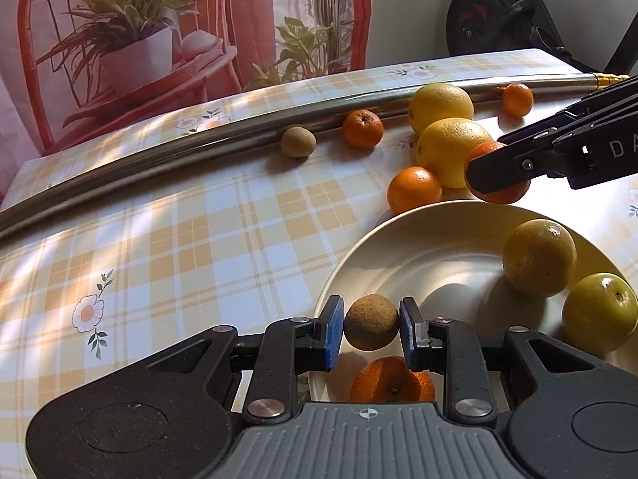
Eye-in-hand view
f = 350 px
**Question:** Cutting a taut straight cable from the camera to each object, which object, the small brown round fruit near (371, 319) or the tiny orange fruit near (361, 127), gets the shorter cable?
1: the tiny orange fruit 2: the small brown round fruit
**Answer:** 2

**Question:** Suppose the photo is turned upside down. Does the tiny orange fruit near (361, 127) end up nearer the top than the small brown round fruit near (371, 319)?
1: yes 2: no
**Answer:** 2

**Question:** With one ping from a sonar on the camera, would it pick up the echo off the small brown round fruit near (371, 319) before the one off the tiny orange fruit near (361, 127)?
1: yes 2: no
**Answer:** 1

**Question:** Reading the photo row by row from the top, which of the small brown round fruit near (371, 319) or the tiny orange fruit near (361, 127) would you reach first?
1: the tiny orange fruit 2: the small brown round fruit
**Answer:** 1

